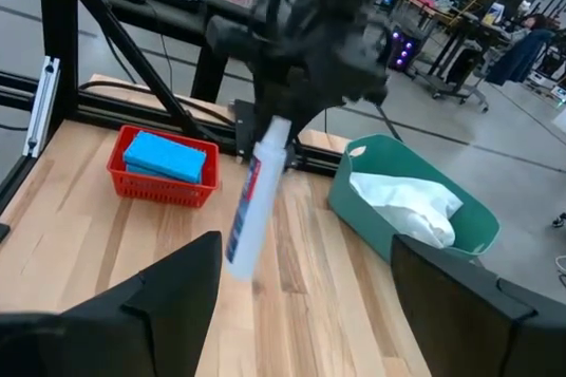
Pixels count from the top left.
> At what distance from the camera does the red basket located at <137, 186> appear?
48.9 cm
> At what distance from the camera does the bottle located at <268, 159> appear?
34.4 cm
> will need to grip the bottle located at <268, 159>, how wide is it
3.3 cm
